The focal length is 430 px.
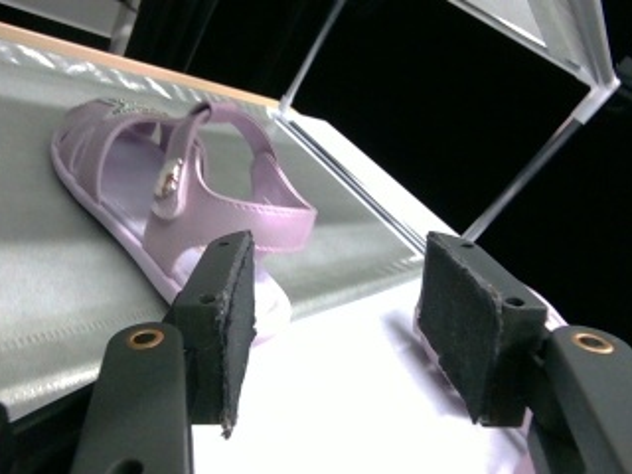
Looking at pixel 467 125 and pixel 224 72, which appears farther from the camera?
pixel 224 72

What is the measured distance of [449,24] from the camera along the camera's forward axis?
4.071 ft

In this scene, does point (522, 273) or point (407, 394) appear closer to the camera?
point (407, 394)

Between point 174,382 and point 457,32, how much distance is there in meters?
1.386

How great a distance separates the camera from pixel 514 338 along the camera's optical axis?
0.231 ft

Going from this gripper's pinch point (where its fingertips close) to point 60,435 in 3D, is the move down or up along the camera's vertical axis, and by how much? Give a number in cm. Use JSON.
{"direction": "down", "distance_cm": 2.0}

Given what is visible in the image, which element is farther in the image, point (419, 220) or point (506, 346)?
point (419, 220)

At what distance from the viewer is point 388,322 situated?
27.7 centimetres

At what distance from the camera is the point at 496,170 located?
3.948 ft

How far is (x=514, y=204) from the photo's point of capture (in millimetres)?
1205

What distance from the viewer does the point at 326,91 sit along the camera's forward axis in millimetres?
1518

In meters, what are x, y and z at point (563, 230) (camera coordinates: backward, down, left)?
(-1.142, -0.018, -0.651)

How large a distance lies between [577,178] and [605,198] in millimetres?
80

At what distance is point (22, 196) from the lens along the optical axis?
189mm

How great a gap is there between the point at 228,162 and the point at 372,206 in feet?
0.528

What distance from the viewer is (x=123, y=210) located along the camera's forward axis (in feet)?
0.645

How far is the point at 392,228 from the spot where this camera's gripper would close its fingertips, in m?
0.309

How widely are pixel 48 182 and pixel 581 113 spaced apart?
36.2 centimetres

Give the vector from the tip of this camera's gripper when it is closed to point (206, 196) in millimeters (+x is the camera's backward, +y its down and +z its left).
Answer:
(-44, -21, 47)

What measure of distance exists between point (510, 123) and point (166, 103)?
3.463 feet

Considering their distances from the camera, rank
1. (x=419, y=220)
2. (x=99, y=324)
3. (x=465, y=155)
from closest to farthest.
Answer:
1. (x=99, y=324)
2. (x=419, y=220)
3. (x=465, y=155)

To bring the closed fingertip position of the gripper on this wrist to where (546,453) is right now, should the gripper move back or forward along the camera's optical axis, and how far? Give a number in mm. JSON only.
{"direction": "back", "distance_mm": 46}

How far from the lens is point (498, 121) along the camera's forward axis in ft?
3.887

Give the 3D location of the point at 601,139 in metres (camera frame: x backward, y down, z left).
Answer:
(-1.086, -0.244, -0.712)

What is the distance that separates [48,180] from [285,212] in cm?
13.1

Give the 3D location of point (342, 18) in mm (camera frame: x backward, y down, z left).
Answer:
(-1464, -749, -91)

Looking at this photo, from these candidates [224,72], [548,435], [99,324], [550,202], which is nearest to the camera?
[548,435]
